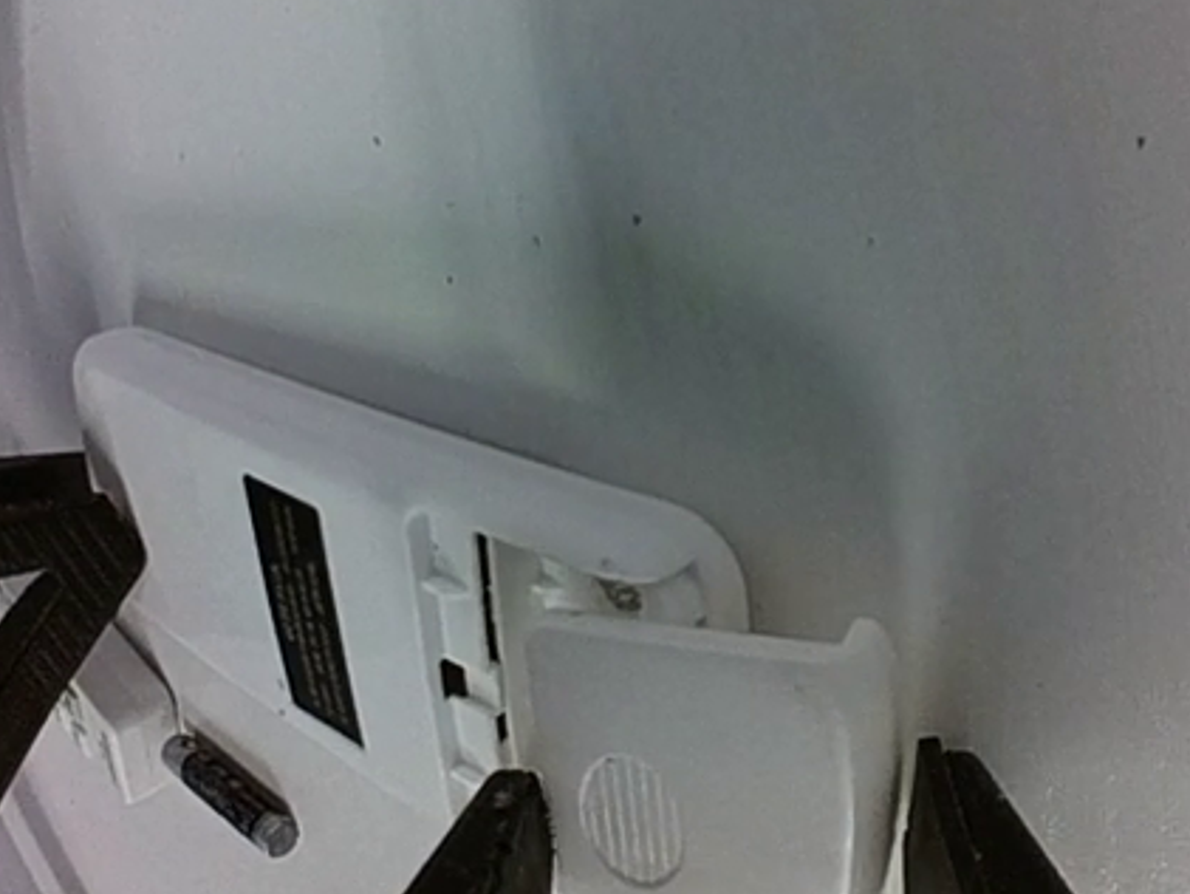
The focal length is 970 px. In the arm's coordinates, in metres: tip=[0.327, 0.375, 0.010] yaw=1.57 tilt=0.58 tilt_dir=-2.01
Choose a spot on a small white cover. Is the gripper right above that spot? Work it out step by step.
Small white cover: at (696, 773)
Spot straight below the gripper: (722, 814)
Offset right in the image ≈ 0.001 m
Offset up in the image ≈ 0.010 m
Image right, in the arm's axes = (cos(yaw), sin(yaw)) = (cos(1.57), sin(1.57)) = (0.001, 1.000)
Image up, in the arm's axes = (-sin(yaw), cos(yaw)) = (-1.000, 0.001)
Move = offset right × image right + offset up × image up = 0.001 × (0.001, 1.000) + 0.010 × (-1.000, 0.001) = (-0.010, 0.001) m
Goal = tip + move = (0.327, 0.375) + (-0.010, 0.001) = (0.317, 0.376) m
Distance to move = √((-0.010)² + 0.001²) = 0.010 m
Lined up (within 0.02 m)? 0.010 < 0.02, so yes
